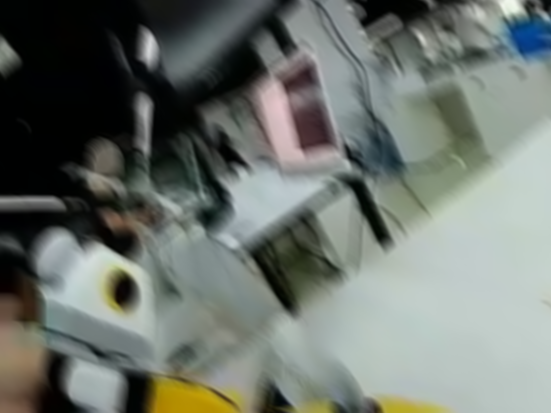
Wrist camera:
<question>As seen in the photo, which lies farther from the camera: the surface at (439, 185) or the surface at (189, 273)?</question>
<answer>The surface at (439, 185), I'd say.</answer>
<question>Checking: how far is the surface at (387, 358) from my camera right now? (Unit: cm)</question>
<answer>Close to 39 cm.</answer>
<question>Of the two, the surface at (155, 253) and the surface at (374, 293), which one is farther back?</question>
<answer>My answer is the surface at (155, 253).</answer>
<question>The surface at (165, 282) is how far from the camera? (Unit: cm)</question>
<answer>It's 194 cm away.</answer>
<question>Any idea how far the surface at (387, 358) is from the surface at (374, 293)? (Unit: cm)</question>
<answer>It's about 15 cm.</answer>
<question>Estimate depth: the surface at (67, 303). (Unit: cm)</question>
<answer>21 cm or so.</answer>
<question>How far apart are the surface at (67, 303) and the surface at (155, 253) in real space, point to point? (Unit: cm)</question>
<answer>Roughly 189 cm in a straight line.</answer>
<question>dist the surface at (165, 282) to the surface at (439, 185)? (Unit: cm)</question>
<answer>Somewhere around 220 cm.</answer>
